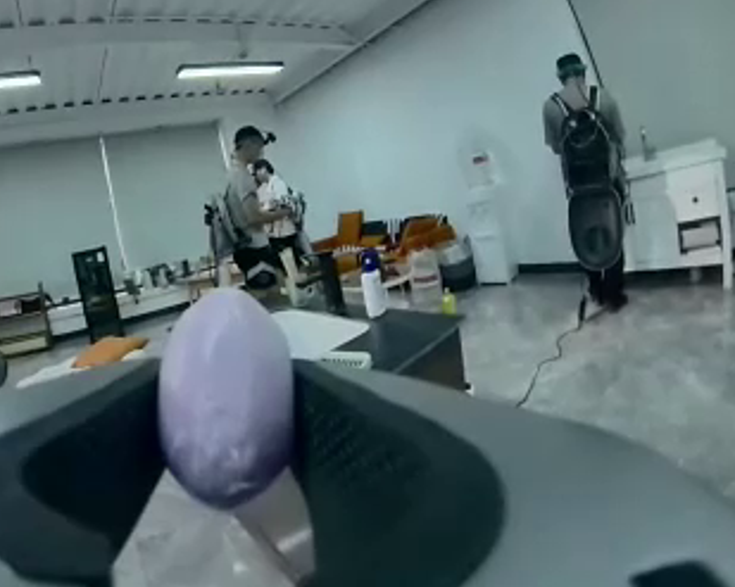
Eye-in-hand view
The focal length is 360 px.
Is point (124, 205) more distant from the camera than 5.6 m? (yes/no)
No
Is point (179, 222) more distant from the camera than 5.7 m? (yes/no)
No
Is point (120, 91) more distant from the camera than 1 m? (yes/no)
Yes
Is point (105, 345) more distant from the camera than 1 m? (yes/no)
Yes
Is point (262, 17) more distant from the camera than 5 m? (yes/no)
No
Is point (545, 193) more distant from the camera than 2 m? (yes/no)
Yes
